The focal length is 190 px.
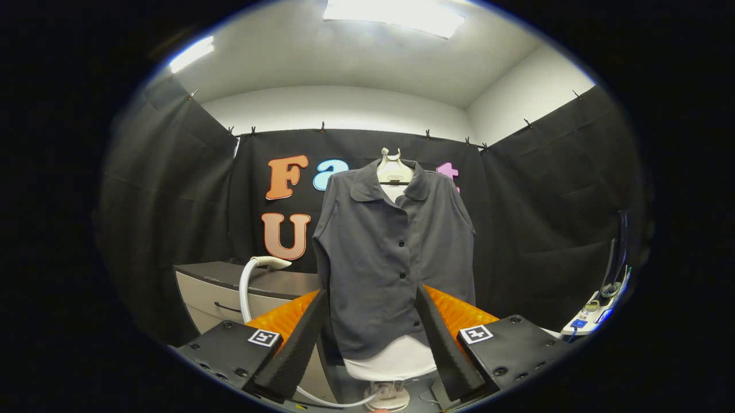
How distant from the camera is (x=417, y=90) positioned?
202.9 cm

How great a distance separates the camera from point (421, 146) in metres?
1.35

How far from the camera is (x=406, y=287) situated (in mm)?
456

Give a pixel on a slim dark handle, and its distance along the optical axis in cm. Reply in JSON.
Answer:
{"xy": [230, 309], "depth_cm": 36.4}

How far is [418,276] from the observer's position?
0.47 metres

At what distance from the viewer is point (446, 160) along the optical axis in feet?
4.39

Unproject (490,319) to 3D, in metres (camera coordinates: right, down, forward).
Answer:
(0.072, 0.074, 0.080)

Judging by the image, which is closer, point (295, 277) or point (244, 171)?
point (295, 277)

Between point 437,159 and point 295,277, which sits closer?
point 295,277

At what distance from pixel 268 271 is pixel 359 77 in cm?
255.4

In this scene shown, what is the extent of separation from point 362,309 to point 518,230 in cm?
121.2

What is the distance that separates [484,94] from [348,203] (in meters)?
2.87

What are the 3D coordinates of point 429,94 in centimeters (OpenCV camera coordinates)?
(81.3, -196.5, 209.1)

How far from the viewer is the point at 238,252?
3.241ft

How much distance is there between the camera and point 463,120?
7.180ft

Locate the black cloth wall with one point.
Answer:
(551, 229)

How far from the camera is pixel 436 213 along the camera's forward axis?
535mm

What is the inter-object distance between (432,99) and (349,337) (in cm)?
306.5

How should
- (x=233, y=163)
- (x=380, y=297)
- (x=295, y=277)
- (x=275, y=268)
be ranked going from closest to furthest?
(x=380, y=297) < (x=295, y=277) < (x=275, y=268) < (x=233, y=163)
